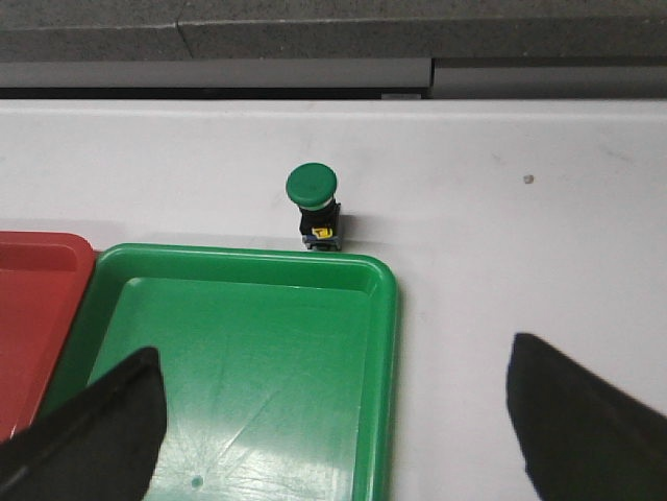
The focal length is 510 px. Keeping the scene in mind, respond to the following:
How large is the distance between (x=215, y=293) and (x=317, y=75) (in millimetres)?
236

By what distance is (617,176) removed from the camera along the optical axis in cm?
43.0

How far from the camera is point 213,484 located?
0.348 m

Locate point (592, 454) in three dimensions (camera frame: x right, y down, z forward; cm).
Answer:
(4.1, 3.4, 8.2)

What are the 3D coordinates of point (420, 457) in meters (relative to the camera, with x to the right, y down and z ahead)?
(0.060, 0.145, 0.342)

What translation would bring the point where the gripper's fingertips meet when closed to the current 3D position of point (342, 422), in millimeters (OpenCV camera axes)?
(5, 95, 241)

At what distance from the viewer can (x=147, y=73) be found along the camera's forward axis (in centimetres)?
53.2

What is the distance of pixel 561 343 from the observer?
1.207ft

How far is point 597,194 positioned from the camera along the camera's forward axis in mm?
424

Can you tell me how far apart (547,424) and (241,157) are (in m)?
0.435

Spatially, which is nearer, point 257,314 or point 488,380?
point 488,380

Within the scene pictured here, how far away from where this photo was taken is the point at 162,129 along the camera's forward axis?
1.740 ft

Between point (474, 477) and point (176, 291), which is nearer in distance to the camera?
point (474, 477)

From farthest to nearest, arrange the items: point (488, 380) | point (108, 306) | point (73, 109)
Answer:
point (73, 109)
point (108, 306)
point (488, 380)

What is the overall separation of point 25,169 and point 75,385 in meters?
0.259

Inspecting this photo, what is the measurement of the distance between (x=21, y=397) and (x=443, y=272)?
342 millimetres

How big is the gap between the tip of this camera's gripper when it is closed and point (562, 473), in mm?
46

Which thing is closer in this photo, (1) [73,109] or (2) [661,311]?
(2) [661,311]

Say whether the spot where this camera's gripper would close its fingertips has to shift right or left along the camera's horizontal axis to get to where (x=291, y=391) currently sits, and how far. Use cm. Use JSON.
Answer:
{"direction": "left", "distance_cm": 3.1}

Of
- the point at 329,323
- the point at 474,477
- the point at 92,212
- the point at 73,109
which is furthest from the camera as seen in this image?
the point at 73,109

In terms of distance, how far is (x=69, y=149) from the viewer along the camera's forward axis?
21.04 inches

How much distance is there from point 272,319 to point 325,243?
0.241 ft

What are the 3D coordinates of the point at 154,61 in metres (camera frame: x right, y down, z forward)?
(-0.168, -0.170, 0.496)

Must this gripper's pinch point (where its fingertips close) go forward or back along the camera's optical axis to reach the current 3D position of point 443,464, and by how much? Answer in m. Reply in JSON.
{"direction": "forward", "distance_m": 0.221}

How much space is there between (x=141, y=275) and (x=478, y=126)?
32.9 cm

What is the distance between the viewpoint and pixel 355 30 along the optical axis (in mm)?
434

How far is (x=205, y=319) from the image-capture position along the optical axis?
412mm
